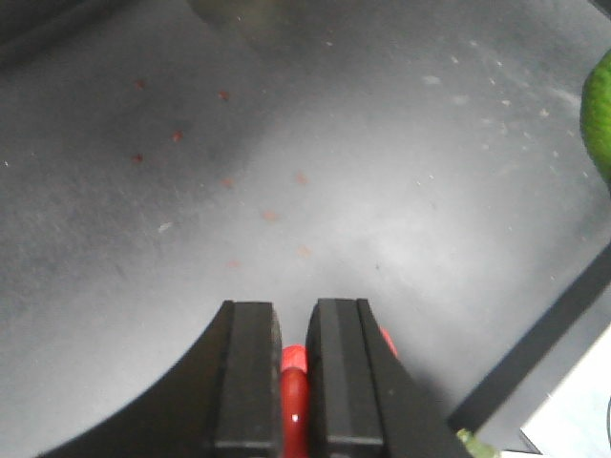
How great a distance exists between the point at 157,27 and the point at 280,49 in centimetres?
14.9

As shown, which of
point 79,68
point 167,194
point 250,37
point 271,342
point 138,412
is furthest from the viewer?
point 250,37

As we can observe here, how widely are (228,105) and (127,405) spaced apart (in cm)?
49.3

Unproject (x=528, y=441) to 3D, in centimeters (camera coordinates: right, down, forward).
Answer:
(19.6, 19.5, 39.4)

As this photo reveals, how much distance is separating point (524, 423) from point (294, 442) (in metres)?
0.385

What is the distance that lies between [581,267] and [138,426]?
0.560 m

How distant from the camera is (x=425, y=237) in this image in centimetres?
51.1

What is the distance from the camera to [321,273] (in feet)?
1.600

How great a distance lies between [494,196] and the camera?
21.03 inches

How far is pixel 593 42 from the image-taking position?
2.029 feet

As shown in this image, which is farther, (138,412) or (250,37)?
(250,37)

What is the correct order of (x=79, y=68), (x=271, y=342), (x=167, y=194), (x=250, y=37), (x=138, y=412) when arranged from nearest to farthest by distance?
(x=138, y=412) < (x=271, y=342) < (x=167, y=194) < (x=79, y=68) < (x=250, y=37)

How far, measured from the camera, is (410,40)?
0.593 m

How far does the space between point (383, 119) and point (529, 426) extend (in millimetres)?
340

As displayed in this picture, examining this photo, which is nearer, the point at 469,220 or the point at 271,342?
the point at 271,342

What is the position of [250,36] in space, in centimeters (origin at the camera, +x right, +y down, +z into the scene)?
(-5.2, -20.8, 57.3)

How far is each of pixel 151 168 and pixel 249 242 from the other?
5.27 inches

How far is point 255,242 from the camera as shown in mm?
491

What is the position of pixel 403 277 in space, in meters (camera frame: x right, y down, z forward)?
(0.115, 0.073, 0.495)

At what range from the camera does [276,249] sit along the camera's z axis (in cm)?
49.1

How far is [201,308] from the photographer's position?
1.524ft

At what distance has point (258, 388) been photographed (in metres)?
0.079
